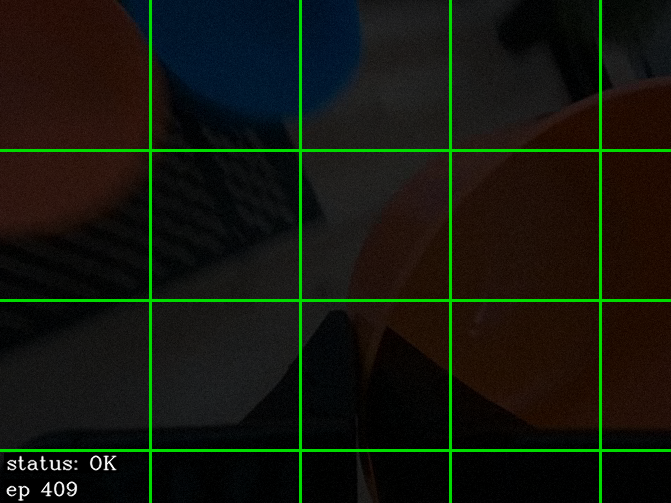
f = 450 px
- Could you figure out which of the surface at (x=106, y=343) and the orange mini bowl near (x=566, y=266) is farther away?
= surface at (x=106, y=343)
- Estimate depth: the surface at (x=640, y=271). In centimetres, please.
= 15.0
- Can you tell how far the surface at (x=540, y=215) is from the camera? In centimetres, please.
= 14.0
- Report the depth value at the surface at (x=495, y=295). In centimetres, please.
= 14.6
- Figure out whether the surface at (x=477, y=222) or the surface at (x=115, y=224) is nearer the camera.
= surface at (x=477, y=222)
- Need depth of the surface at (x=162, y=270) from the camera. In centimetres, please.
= 23.0
